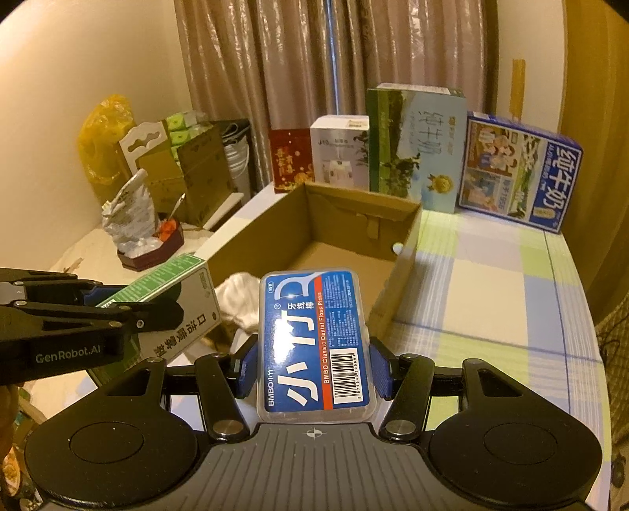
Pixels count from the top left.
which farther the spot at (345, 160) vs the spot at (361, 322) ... the spot at (345, 160)
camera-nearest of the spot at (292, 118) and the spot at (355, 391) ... the spot at (355, 391)
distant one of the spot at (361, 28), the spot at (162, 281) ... the spot at (361, 28)
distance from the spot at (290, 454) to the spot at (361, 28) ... 1602 millimetres
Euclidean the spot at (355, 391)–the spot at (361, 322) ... 33 millimetres
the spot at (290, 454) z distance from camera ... 50 millimetres
